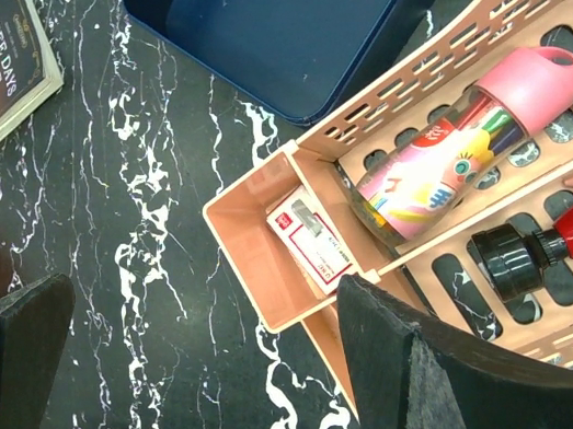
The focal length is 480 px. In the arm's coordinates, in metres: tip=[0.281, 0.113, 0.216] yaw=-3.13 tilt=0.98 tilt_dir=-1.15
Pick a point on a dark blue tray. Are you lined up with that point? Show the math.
Dark blue tray: at (298, 26)
Going straight down, the gripper lands at: (359, 251)
Offset right in the picture ≈ -0.041 m
Offset up in the picture ≈ 0.159 m
Picture right, in the arm's axes = (cos(yaw), sin(yaw)) = (cos(-3.13), sin(-3.13)) = (-1.000, -0.012)
Picture up, in the arm's axes = (-sin(yaw), cos(yaw)) = (0.012, -1.000)
Move = offset right × picture right + offset up × picture up = -0.041 × (-1.000, -0.012) + 0.159 × (0.012, -1.000) = (0.043, -0.159) m
New position = tip + move = (0.281, 0.113) + (0.043, -0.159) = (0.324, -0.046) m
Distance to move = √(0.043² + (-0.159)²) = 0.165 m
Lined up (within 0.02 m)? 0.165 ≥ 0.02, so no
